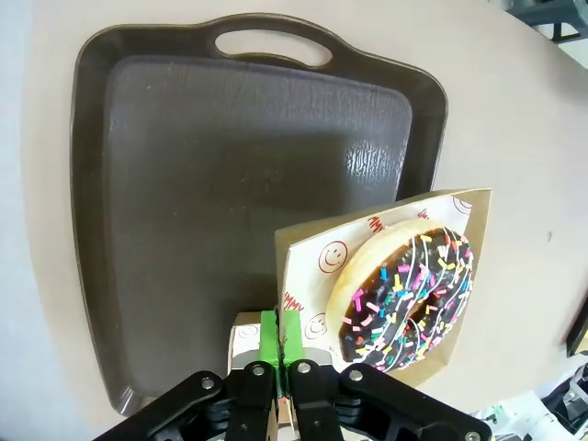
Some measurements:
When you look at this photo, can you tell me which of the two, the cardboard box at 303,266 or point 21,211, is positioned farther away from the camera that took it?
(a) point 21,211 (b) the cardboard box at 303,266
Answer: (a) point 21,211
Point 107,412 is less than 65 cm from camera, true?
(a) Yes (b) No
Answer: (a) Yes
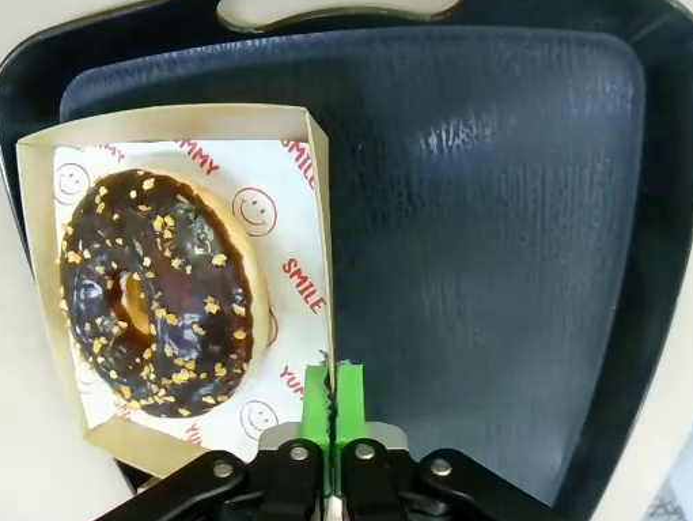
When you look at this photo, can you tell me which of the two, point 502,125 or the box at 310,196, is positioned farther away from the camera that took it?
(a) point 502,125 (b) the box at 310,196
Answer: (a) point 502,125
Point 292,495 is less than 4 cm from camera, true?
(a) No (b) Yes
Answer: (a) No
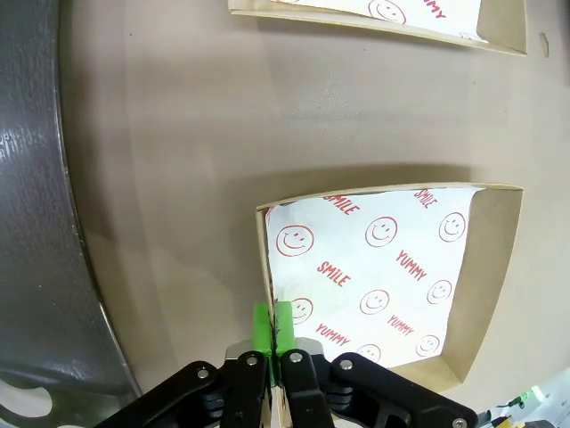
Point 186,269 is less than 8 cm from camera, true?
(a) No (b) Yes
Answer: (a) No
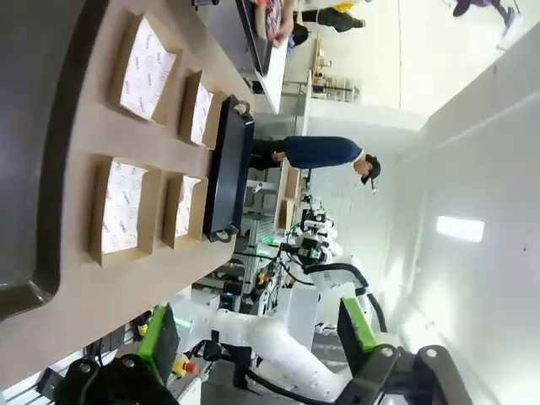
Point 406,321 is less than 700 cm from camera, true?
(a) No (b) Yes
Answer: (b) Yes
